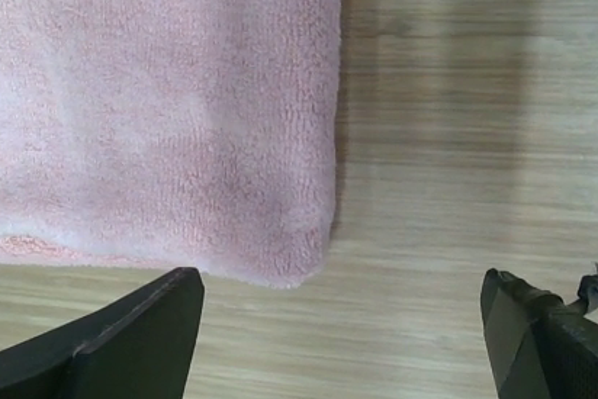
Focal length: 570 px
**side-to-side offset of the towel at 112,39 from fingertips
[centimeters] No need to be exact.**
left 7 centimeters

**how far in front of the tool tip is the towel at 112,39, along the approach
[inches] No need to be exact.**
about 3 inches

